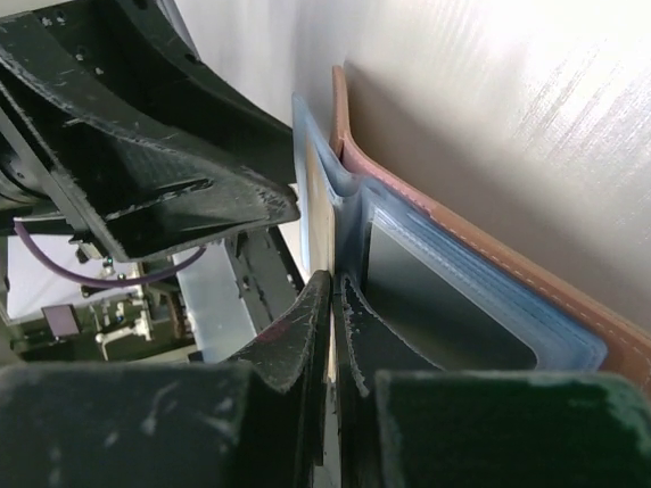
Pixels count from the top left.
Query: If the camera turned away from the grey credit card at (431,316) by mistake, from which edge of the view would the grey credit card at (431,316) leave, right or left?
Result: right
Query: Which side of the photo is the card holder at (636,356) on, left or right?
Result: right
